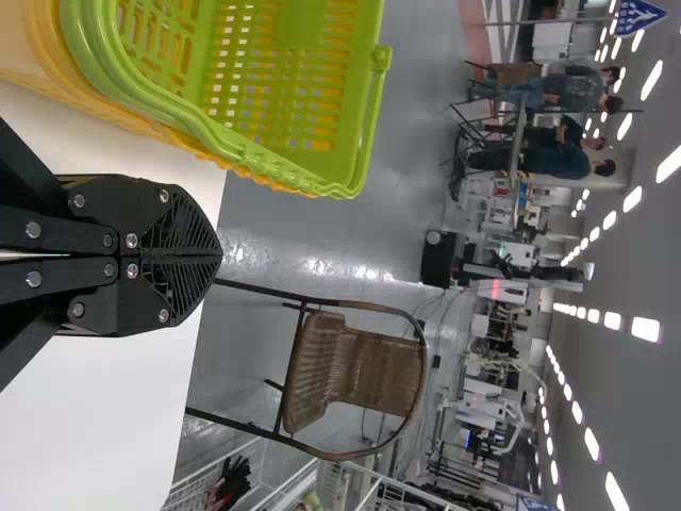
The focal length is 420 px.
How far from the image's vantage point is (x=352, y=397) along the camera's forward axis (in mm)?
1734

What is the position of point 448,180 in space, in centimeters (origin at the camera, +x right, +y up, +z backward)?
(122.9, 86.7, -499.5)

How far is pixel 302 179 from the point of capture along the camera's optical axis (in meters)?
0.291

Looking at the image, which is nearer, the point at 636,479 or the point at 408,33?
the point at 408,33

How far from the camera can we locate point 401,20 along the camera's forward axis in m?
2.888

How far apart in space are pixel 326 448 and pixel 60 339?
2.862 m

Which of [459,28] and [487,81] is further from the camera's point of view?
[487,81]

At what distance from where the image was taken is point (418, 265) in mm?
4302

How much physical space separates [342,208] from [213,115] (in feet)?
6.777

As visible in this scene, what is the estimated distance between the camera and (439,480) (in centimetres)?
684.2

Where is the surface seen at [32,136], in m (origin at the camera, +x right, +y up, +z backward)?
(-0.245, 0.091, -0.325)

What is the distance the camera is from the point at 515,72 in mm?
4947

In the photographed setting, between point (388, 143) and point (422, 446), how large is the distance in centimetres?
491.1

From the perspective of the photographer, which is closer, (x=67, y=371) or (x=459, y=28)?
(x=67, y=371)

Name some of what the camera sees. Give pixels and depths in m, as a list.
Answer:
- basket (362, 105): 0.375 m

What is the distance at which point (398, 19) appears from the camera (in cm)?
284.5

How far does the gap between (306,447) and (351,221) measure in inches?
59.54

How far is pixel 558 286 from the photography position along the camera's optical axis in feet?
13.234
